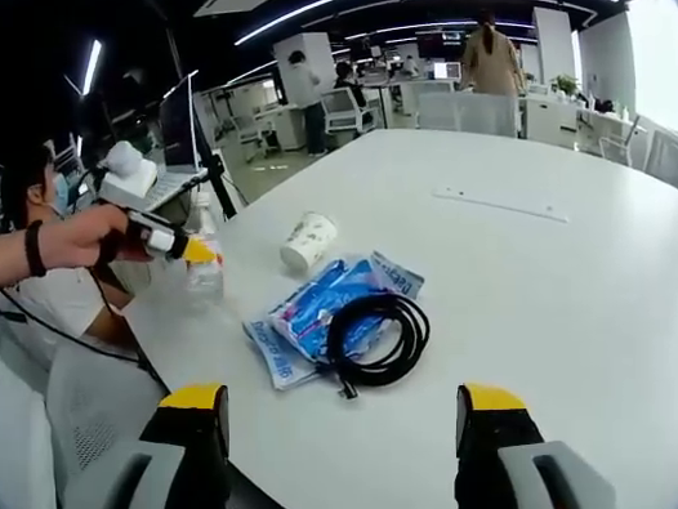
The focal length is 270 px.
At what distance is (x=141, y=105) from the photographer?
3.762m

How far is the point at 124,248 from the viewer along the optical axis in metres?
0.273

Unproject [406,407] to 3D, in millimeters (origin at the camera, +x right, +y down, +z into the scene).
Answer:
(66, 147, 226)

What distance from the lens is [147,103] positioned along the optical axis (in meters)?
3.825

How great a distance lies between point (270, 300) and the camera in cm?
38.9

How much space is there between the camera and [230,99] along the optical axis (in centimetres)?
466.5

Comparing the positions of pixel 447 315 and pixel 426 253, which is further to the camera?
pixel 426 253

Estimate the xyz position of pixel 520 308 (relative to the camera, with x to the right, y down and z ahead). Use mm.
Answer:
(227, 65, 281)

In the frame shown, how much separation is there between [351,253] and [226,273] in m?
0.232

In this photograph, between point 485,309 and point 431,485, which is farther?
point 485,309

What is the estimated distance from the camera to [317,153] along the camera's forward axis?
3.786 m

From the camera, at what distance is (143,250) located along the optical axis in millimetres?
290

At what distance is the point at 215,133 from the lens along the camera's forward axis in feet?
15.636

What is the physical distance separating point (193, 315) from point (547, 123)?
11.152 ft

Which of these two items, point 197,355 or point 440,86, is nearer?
point 197,355

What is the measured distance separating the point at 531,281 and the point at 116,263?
215.2 cm

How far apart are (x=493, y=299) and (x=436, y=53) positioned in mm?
3556
